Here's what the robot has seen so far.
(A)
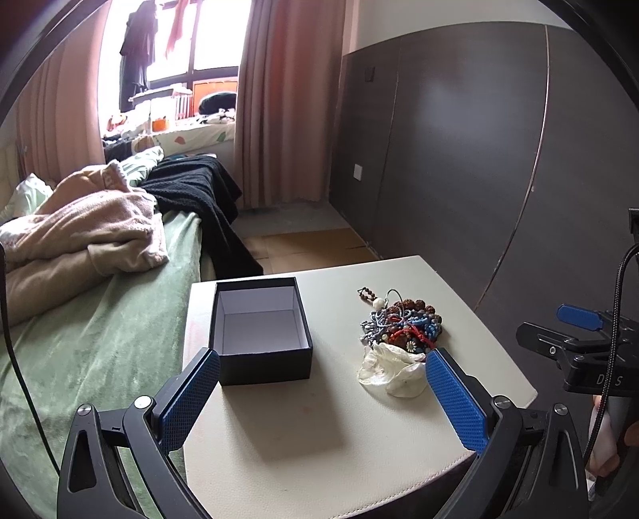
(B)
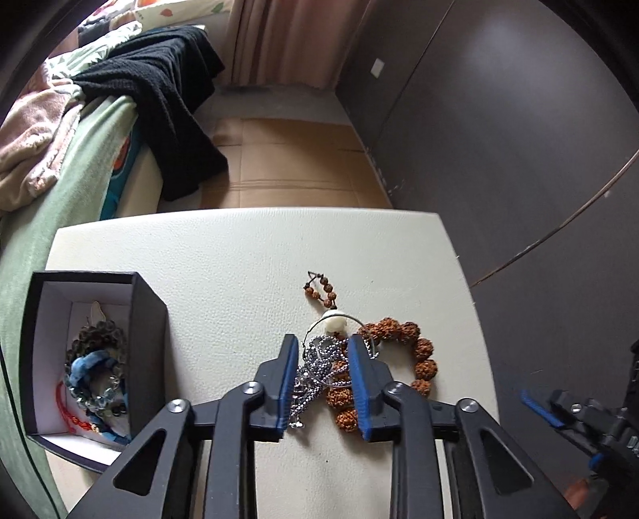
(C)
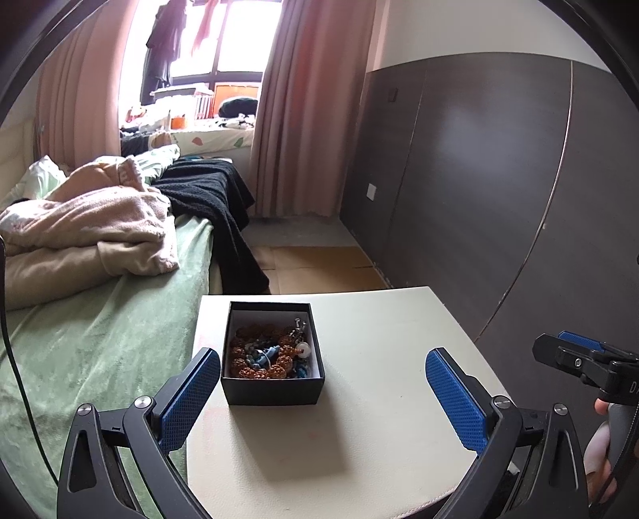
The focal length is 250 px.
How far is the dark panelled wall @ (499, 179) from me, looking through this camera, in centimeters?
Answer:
58.1
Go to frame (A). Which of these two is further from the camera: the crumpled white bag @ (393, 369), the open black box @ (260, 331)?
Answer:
open black box
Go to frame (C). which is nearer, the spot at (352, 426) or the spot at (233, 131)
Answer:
spot at (352, 426)
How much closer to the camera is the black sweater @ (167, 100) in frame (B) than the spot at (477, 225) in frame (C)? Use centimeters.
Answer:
30.8
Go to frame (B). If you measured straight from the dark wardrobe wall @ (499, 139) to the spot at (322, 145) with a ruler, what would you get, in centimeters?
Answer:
74.5
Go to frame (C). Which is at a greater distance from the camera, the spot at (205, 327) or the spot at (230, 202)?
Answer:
spot at (230, 202)
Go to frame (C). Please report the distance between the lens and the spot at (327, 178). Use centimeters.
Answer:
159.5
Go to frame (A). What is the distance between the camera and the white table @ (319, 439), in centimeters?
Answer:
20.5
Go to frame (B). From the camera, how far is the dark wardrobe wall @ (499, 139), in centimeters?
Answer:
41.6
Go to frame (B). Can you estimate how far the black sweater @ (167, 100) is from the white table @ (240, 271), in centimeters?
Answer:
55.9
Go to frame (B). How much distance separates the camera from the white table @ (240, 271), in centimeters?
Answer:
18.1
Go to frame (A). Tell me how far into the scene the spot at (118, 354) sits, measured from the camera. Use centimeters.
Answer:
23.6
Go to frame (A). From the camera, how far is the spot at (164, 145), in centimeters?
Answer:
121.3
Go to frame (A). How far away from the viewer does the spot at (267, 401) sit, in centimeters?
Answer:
23.4
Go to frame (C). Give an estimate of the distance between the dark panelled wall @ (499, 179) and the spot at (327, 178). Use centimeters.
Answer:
119.8
